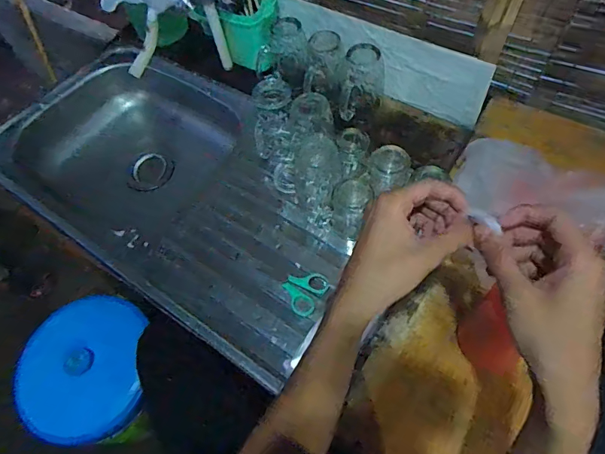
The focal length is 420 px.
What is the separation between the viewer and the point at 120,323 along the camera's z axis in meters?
1.059

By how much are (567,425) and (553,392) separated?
0.85 inches

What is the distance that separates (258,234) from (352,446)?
33.9 cm

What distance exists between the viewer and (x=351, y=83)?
2.341 ft

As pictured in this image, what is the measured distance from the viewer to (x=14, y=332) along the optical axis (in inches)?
59.77

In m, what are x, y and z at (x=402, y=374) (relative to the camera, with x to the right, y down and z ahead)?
(0.129, 0.187, 0.547)

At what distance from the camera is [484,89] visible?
68.4cm

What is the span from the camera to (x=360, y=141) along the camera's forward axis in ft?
2.240

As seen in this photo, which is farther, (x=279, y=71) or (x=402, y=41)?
(x=279, y=71)

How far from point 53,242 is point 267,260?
1.162 m

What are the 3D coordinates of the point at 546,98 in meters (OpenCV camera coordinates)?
(0.443, -0.234, 0.742)

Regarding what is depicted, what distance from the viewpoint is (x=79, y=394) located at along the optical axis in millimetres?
1005

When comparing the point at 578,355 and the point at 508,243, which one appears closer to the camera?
the point at 578,355

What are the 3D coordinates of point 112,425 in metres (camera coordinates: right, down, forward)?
(-0.432, 0.450, 0.994)

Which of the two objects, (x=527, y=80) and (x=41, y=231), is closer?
(x=527, y=80)

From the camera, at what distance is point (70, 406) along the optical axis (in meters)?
0.995

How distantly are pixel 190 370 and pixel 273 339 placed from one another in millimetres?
260

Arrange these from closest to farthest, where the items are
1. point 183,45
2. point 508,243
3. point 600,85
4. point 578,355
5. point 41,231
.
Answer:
point 578,355, point 508,243, point 600,85, point 183,45, point 41,231

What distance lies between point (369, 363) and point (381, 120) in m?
0.439

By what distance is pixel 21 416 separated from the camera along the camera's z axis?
961 millimetres

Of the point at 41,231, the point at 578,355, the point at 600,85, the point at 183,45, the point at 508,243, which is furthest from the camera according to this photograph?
the point at 41,231

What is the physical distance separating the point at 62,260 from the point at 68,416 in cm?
72.2

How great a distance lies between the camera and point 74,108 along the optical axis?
3.064 ft
